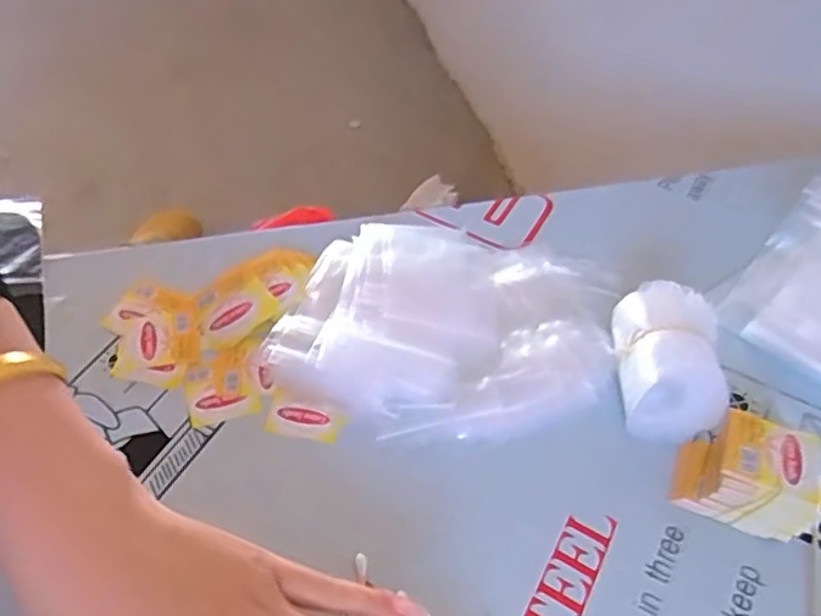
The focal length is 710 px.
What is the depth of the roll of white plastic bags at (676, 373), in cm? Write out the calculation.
Edge pixels: (654, 280), (683, 443)
Real span ≈ 9.1 cm
Span in pixels = √((683 − 654)² + (443 − 280)²) = 166 px
Distance = focal length × real span / span in pixels = 710 × 9.1 / 166 = 38.9 cm
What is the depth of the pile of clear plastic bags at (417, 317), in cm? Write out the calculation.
Edge pixels: (295, 301), (609, 381)
Real span ≈ 19.3 cm
Span in pixels = √((609 − 295)² + (381 − 301)²) = 324 px
Distance = focal length × real span / span in pixels = 710 × 19.3 / 324 = 42.3 cm
